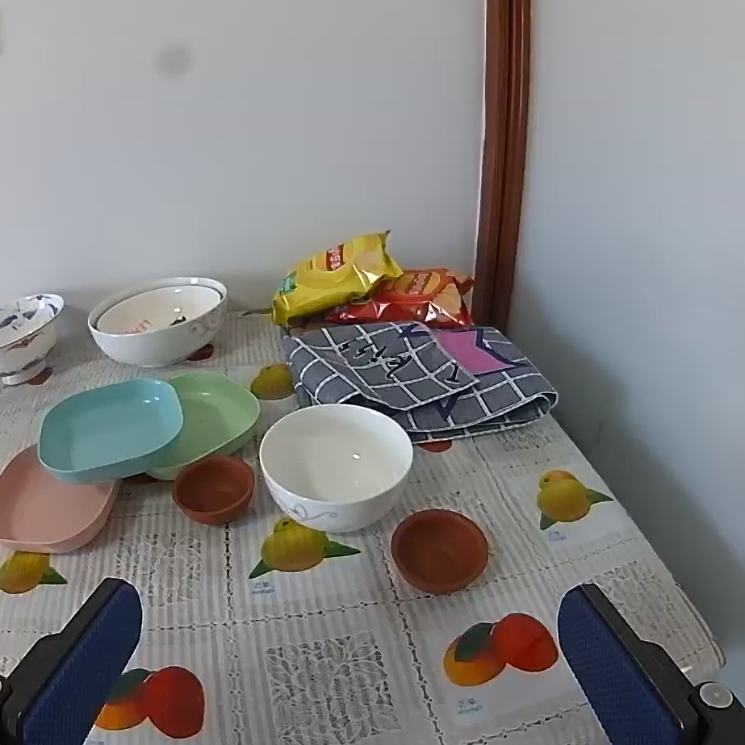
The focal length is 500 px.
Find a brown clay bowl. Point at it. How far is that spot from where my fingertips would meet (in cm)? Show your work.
Where the fingertips would meet: at (353, 581), depth ≈ 12.9 cm
Brown clay bowl: at (441, 547), depth ≈ 36.7 cm
Forward = object depth - fingertip depth = 36.7 - 12.9 = 23.8 cm
Right of the fingertips ≈ 6.8 cm
Down from the fingertips ≈ 4.1 cm
Distance = √(forward² + right² + down²) = √(23.8² + 6.8² + 4.1²) = 25.1 cm
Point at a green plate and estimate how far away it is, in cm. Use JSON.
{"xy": [220, 412], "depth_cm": 52.7}
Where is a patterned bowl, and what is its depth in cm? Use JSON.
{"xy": [6, 350], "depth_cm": 52.6}
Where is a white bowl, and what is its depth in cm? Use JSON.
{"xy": [332, 463], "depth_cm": 43.8}
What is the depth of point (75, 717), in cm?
7.2
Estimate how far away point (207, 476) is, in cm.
42.7
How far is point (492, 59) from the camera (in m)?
0.570
